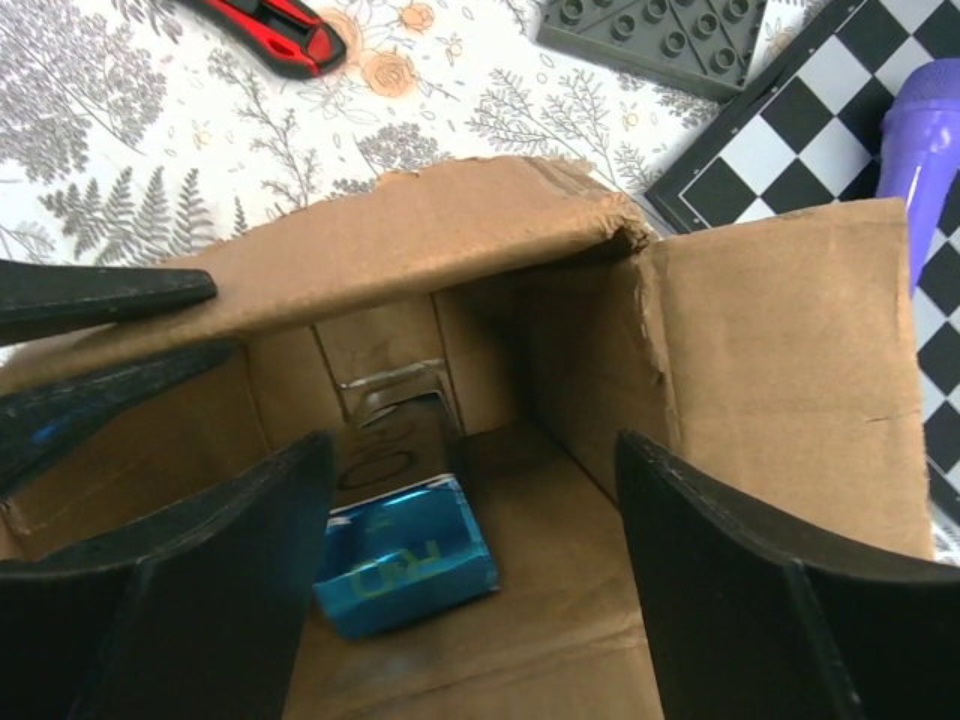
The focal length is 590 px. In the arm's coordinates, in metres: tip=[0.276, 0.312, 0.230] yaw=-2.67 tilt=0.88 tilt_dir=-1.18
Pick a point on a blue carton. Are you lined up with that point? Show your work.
Blue carton: at (425, 555)
Spot straight below the gripper: (449, 401)
Offset right in the picture ≈ -0.012 m
Offset up in the picture ≈ -0.033 m
Picture right, in the arm's axes = (cos(yaw), sin(yaw)) = (cos(-2.67), sin(-2.67)) = (-0.891, -0.454)
Picture up, in the arm's axes = (-sin(yaw), cos(yaw)) = (0.454, -0.891)
Move = offset right · picture right + offset up · picture up = -0.012 · (-0.891, -0.454) + (-0.033) · (0.454, -0.891) = (-0.004, 0.035) m
New position = tip + move = (0.276, 0.312) + (-0.004, 0.035) = (0.272, 0.347) m
Length of the move = √((-0.004)² + 0.035²) = 0.035 m
Lined up (within 0.02 m)? 0.035 ≥ 0.02, so no
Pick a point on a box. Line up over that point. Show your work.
Box: at (752, 345)
Spot straight below the gripper: (449, 401)
Offset right in the picture ≈ 0.064 m
Offset up in the picture ≈ 0.024 m
Picture right, in the arm's axes = (cos(yaw), sin(yaw)) = (cos(-2.67), sin(-2.67)) = (-0.891, -0.454)
Picture up, in the arm's axes = (-sin(yaw), cos(yaw)) = (0.454, -0.891)
Move = offset right · picture right + offset up · picture up = 0.064 · (-0.891, -0.454) + 0.024 · (0.454, -0.891) = (-0.046, -0.050) m
New position = tip + move = (0.276, 0.312) + (-0.046, -0.050) = (0.230, 0.262) m
Length of the move = √((-0.046)² + (-0.050)²) = 0.068 m
Lined up before the move (within 0.02 m)? 0.068 ≥ 0.02, so no
